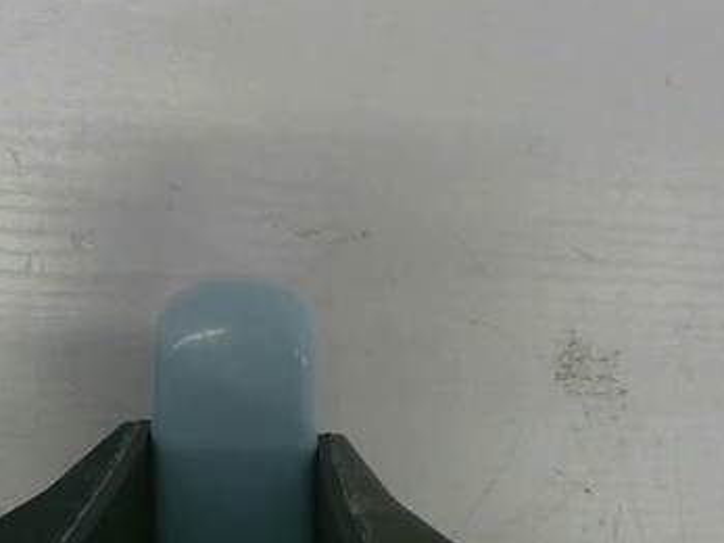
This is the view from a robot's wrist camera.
how far away is pixel (199,395) from the camera in this shot
(a) 22.9 cm
(b) 13.2 cm
b
Pixel (11,203) is how far from the camera?
(a) 15.3 cm
(b) 7.7 cm
a
I'm wondering how far pixel (245,475) is from pixel (90,21).
(a) 9.1 cm
(b) 2.0 cm
(c) 4.3 cm
a
Which sits in front relative to the camera, pixel (90,21) or pixel (245,475)?
(a) pixel (90,21)
(b) pixel (245,475)
b
Quick one: depth of pixel (622,61)?
(a) 18.8 cm
(b) 27.1 cm
(c) 13.0 cm
(d) 9.0 cm
a
Looking at this photo, what's the depth of pixel (493,134)?
(a) 32.4 cm
(b) 58.4 cm
(c) 18.0 cm
(d) 105.0 cm
c
